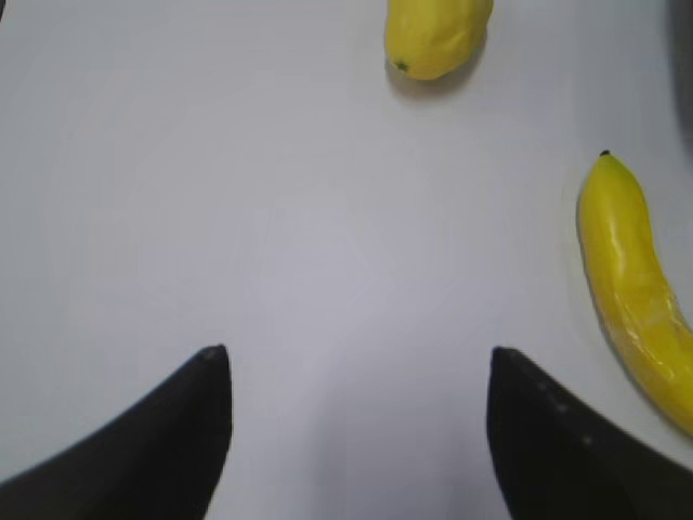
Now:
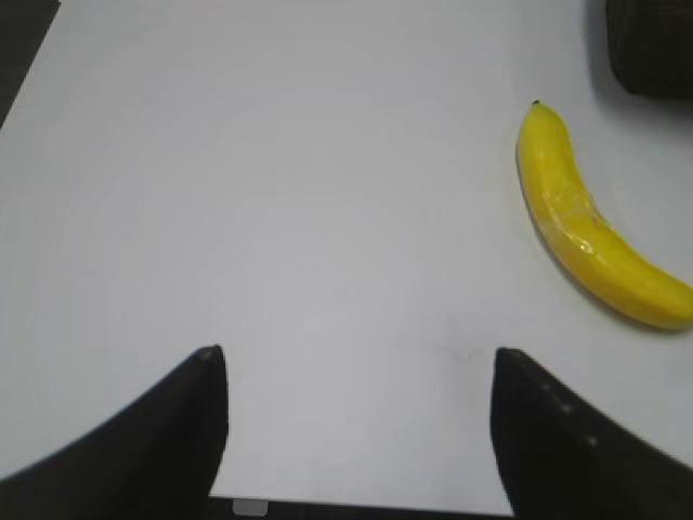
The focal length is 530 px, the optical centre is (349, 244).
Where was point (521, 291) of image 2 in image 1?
hidden
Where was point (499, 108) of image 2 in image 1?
[555, 140]
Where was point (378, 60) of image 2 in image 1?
hidden
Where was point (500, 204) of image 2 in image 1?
[555, 282]
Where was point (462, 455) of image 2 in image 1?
out of view
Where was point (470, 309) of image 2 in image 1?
hidden
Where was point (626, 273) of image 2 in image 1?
out of view
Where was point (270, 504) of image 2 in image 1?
out of view
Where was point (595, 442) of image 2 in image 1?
on the gripper
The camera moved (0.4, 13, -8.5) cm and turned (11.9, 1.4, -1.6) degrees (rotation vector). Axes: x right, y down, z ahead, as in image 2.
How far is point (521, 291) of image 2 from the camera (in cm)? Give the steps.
In image 1: hidden, so can't triangulate
Estimated depth ≈ 38.4 cm
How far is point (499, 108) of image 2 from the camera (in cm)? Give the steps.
In image 1: (555, 140)
Lens distortion: small
With the camera's turn undone = (555, 140) rotated by (-11.9, -1.4, 1.6) degrees = (538, 257)
Disparity in y = 257 − 108 = 149 px
Pixels from centre = 257 − 244 = 13 px
Depth = (focal length × move down − pixels from centre × move ahead) ÷ disparity = (530 × 13 − 13 × (-8.5)) ÷ 149 = (6890 − (-110.5)) ÷ 149 = 7000.5 ÷ 149 = 47.0 cm
